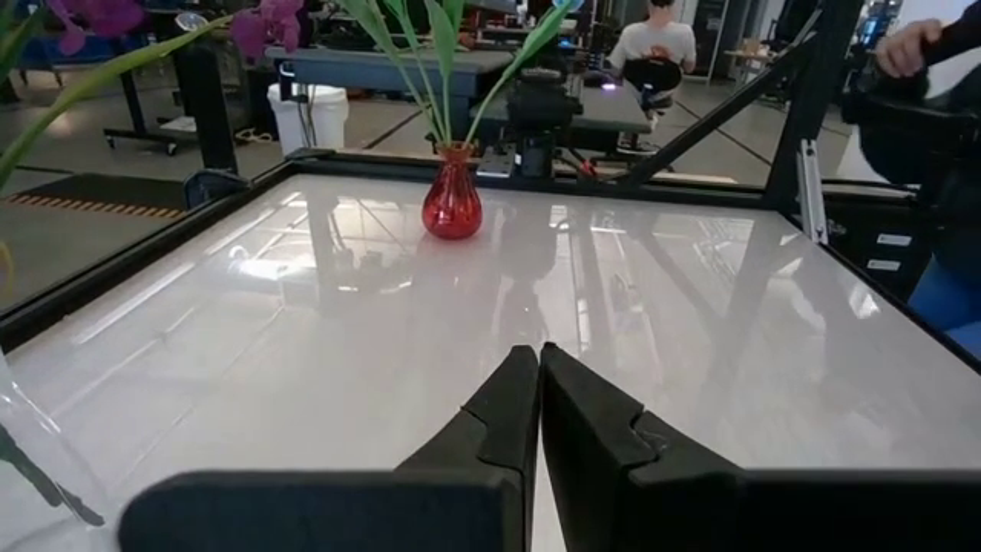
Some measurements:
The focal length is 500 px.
- L/R offset from the gripper to the red vase at (451, 206): left by 5.9 centimetres
- forward distance from fingertips along the gripper's axis to the red vase at (451, 206): 44.1 centimetres
